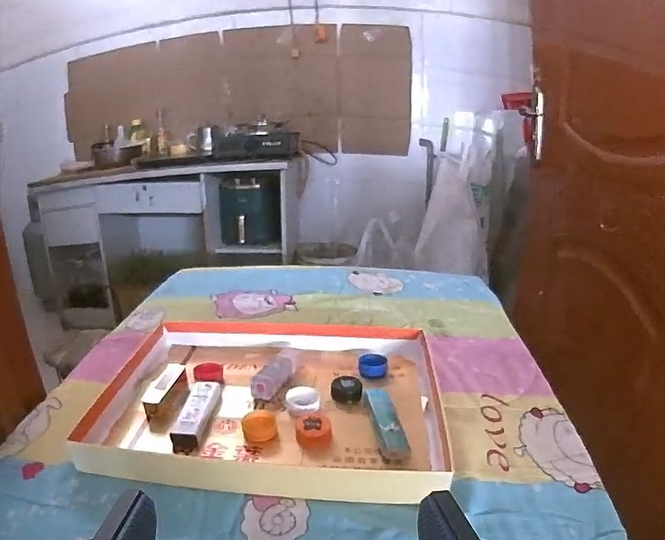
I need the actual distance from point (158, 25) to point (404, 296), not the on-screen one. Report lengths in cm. Close to 215.7 centimeters.
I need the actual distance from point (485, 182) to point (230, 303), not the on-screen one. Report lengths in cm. Close to 122.8 centimeters.
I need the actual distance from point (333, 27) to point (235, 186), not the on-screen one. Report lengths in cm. Close to 94.8 centimeters.
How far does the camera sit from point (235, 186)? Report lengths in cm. Depth: 191.6 centimeters.
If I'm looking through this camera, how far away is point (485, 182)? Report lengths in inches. It's 63.0 inches away.
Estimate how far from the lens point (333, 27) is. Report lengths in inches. Depth: 81.2 inches.
